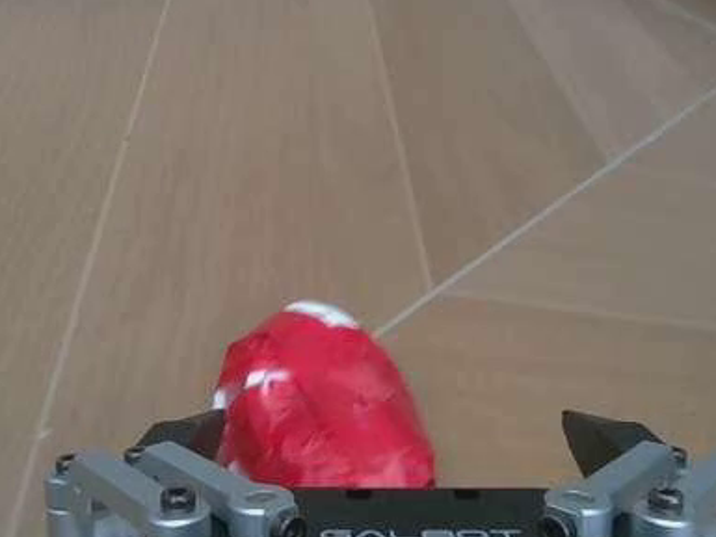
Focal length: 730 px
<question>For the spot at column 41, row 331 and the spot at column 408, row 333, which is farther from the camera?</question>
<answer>the spot at column 408, row 333</answer>
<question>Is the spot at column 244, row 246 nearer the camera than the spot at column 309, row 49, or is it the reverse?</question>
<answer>the spot at column 244, row 246</answer>
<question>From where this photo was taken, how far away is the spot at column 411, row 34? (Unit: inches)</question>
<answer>20.7 inches</answer>
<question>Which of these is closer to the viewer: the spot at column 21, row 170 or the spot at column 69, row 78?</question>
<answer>the spot at column 21, row 170</answer>
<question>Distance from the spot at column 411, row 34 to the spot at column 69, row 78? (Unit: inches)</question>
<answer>10.0 inches</answer>
